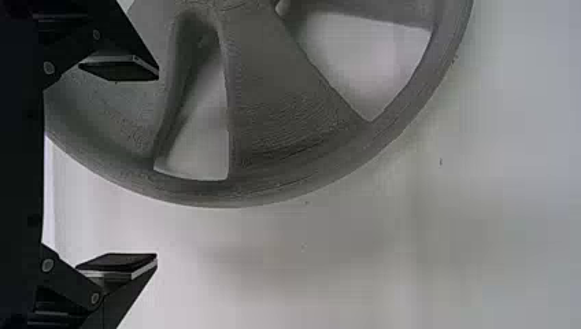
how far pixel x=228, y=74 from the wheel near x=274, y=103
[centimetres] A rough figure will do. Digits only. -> 4
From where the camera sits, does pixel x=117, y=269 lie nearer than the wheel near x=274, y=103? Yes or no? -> Yes.
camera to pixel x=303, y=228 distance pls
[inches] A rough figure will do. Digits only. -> 8
